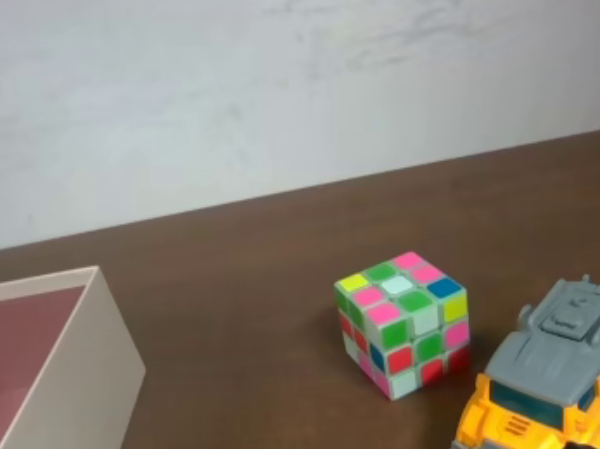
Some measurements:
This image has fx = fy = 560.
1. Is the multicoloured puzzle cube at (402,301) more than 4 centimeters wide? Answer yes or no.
Yes.
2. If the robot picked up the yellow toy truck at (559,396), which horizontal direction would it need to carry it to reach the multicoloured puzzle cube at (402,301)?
Left.
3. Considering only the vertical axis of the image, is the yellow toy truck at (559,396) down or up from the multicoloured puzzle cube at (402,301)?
Down.
